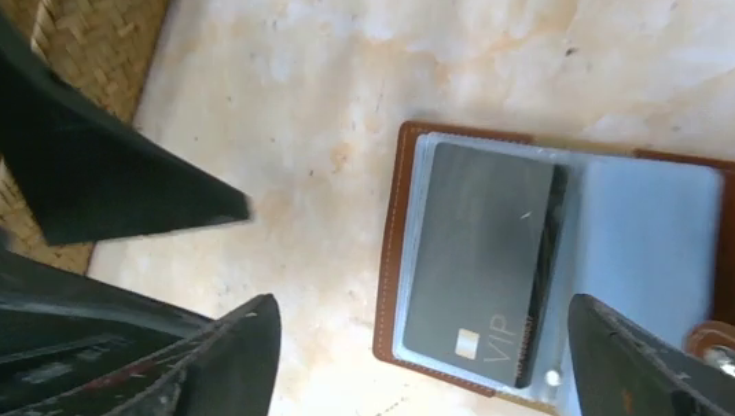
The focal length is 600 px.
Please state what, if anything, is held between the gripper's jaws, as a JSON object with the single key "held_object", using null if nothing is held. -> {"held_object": null}
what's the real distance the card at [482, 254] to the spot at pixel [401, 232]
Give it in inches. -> 1.7 inches or so.
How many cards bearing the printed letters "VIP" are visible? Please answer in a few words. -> One card.
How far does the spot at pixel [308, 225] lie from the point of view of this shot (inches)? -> 11.2 inches from the camera.
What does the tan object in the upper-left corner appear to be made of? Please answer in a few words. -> Woven straw or bamboo.
